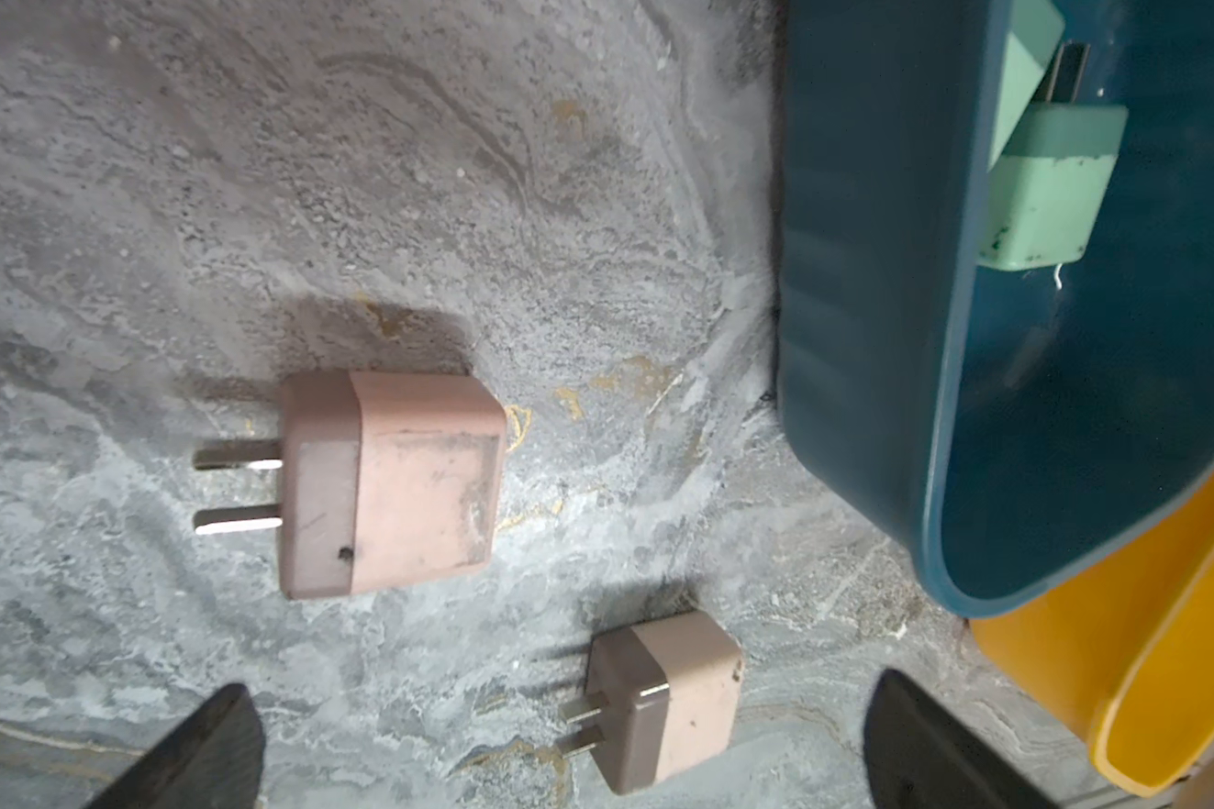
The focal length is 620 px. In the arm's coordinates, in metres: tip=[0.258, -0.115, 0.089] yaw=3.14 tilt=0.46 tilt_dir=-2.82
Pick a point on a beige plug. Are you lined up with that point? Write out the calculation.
Beige plug: pixel (665, 670)
Where the gripper would land: (469, 523)
Gap right in the picture ≈ 0.059 m
Gap up in the picture ≈ -0.067 m
Picture right, in the arm's axes = (cos(yaw), sin(yaw)) = (cos(3.14), sin(3.14)) = (-1.000, 0.002)
Picture up, in the arm's axes = (-sin(yaw), cos(yaw)) = (-0.002, -1.000)
Move = gap right × picture right + gap up × picture up = 0.059 × (-1.000, 0.002) + (-0.067) × (-0.002, -1.000) = (-0.059, 0.067) m
Target = tip + move = (0.258, -0.115) + (-0.059, 0.067) = (0.199, -0.048) m
Length of the move = √((-0.059)² + 0.067²) = 0.089 m
Lined up (within 0.02 m)? 0.089 ≥ 0.02, so no
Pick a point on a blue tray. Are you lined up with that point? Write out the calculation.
Blue tray: pixel (1014, 414)
Where the gripper would land: (469, 523)
Gap right in the picture ≈ 0.208 m
Gap up in the picture ≈ -0.017 m (as if seen from straight overhead; perspective puts the point's pixel above the landing spot)
Picture right, in the arm's axes = (cos(yaw), sin(yaw)) = (cos(3.14), sin(3.14)) = (-1.000, 0.002)
Picture up, in the arm's axes = (-sin(yaw), cos(yaw)) = (-0.002, -1.000)
Move = gap right × picture right + gap up × picture up = 0.208 × (-1.000, 0.002) + (-0.017) × (-0.002, -1.000) = (-0.208, 0.017) m
Target = tip + move = (0.258, -0.115) + (-0.208, 0.017) = (0.050, -0.098) m
Length of the move = √((-0.208)² + 0.017²) = 0.209 m
Lined up (within 0.02 m)? 0.209 ≥ 0.02, so no
